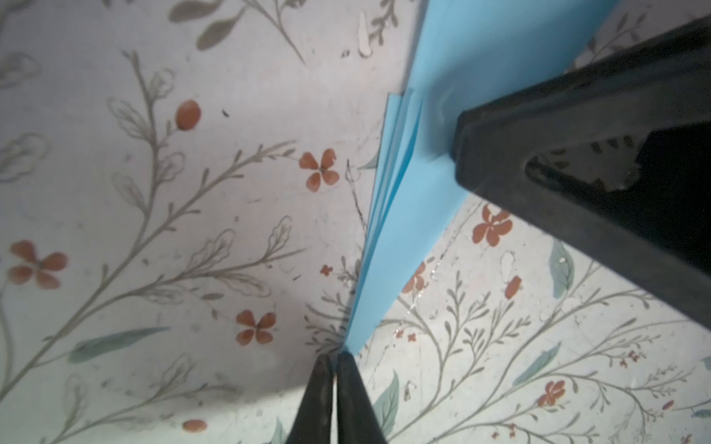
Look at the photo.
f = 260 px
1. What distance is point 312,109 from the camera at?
~0.07 meters
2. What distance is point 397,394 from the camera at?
~0.11 meters
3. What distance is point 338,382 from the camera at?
~0.08 meters
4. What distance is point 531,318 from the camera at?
~0.12 meters
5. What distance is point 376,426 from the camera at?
~0.06 meters
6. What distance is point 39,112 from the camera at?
~0.06 meters
